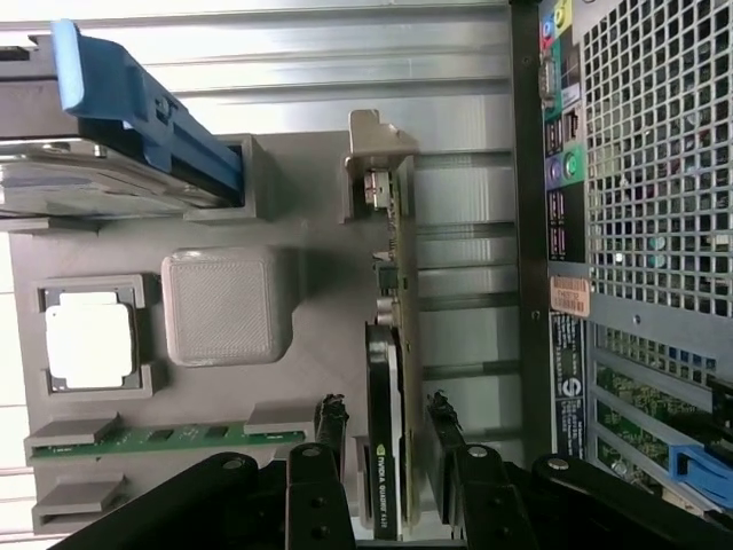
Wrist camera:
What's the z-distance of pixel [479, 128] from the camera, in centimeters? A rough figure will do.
25 centimeters
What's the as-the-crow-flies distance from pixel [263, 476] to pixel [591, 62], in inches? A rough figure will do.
8 inches
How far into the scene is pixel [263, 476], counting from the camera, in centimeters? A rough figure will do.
10 centimeters
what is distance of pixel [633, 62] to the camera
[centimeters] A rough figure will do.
16 centimeters
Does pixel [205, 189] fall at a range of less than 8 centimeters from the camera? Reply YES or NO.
NO
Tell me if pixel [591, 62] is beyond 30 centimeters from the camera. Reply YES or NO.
NO
